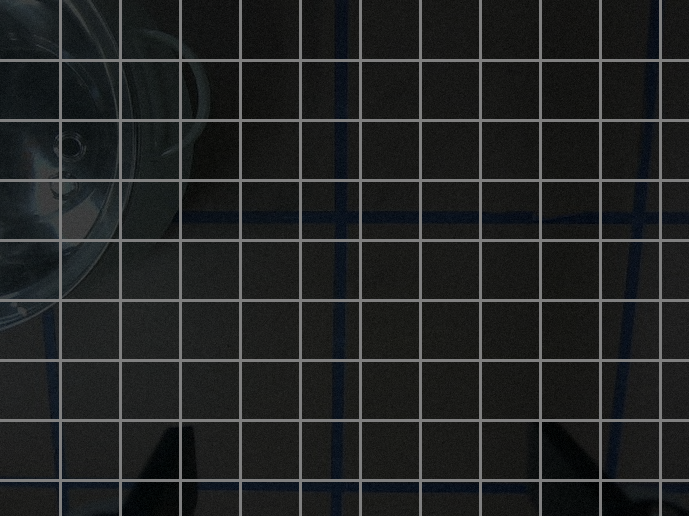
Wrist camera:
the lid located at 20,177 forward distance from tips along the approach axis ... 0.20 m
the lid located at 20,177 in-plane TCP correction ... 0.20 m to the left / 0.08 m up
